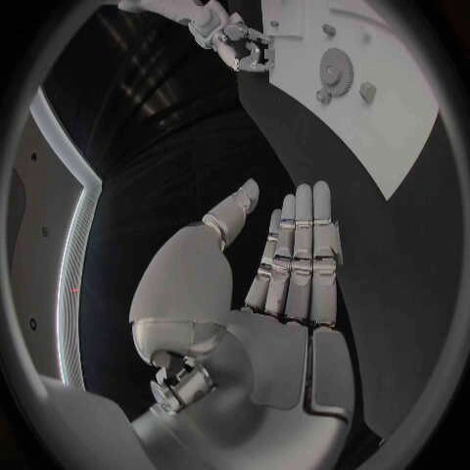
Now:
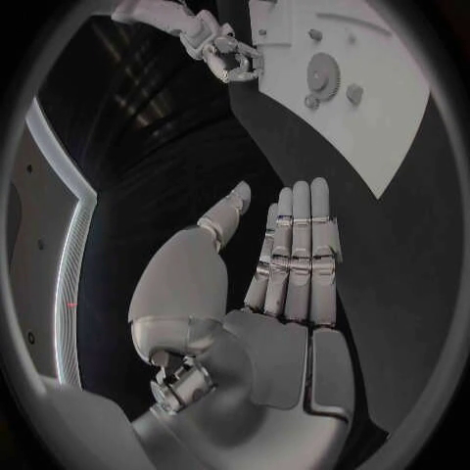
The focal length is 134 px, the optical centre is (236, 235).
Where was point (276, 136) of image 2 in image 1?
[285, 129]
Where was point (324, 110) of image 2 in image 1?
[336, 105]
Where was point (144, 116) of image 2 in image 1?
[150, 105]
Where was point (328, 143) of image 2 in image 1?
[338, 140]
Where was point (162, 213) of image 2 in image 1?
[167, 202]
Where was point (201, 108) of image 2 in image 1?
[208, 98]
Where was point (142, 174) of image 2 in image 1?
[148, 163]
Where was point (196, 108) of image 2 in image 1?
[203, 98]
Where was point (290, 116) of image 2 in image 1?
[300, 109]
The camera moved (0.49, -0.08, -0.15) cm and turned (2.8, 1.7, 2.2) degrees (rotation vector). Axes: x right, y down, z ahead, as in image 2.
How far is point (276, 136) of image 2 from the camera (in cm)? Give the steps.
Same point in image 1: (285, 129)
Lens distortion: too large to triangulate
Depth ≈ 33.8 cm
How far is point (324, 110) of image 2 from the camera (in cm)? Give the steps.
Same point in image 1: (336, 105)
Lens distortion: too large to triangulate
Depth ≈ 14.8 cm
